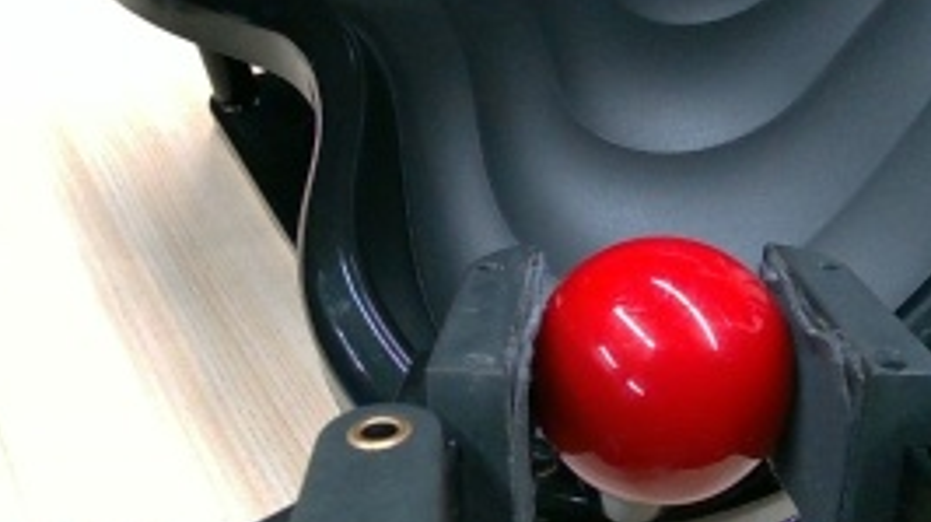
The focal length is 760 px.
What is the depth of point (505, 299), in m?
0.088
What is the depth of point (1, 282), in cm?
26.6
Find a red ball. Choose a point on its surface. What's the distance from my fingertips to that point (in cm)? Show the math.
Where the fingertips would meet: pixel (643, 310), depth ≈ 11.2 cm
Red ball: pixel (663, 366), depth ≈ 8.1 cm
Ahead = object depth - fingertip depth = 8.1 - 11.2 = -3.1 cm
Right of the fingertips ≈ 0.0 cm
Down from the fingertips ≈ 0.4 cm
Total distance = √(ahead² + right² + down²) = √((-3.1)² + 0.0² + 0.4²) = 3.1 cm
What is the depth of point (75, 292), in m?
0.264
